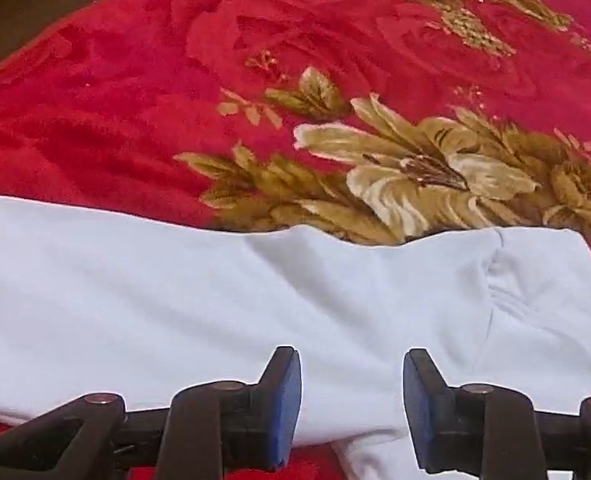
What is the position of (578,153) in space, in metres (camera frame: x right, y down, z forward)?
(0.302, -0.092, 0.567)

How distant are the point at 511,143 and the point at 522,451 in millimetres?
514

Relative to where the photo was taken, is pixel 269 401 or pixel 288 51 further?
pixel 288 51

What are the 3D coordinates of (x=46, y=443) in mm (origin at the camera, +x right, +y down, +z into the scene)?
(-41, 33, 84)

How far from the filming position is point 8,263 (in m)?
0.29

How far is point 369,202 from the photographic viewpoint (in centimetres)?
41.5

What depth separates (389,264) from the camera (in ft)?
1.16

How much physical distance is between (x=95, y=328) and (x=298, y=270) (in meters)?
0.12

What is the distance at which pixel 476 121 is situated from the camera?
551 mm

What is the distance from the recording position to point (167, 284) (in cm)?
30.8

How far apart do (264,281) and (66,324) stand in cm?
11.4

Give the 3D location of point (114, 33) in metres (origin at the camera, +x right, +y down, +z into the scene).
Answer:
(-0.170, -0.187, 0.495)

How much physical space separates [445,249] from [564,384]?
0.385 ft

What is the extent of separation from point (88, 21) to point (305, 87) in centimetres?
22.6

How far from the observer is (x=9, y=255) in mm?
290

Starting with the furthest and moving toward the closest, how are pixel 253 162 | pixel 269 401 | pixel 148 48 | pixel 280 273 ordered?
pixel 148 48 → pixel 253 162 → pixel 280 273 → pixel 269 401

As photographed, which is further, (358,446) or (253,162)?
(253,162)

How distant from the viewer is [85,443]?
3.20 inches

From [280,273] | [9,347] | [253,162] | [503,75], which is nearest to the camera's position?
[9,347]

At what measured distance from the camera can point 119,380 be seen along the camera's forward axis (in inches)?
10.22

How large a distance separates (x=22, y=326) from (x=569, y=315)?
324mm

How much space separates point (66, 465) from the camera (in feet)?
0.24

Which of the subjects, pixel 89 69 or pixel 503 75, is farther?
pixel 503 75
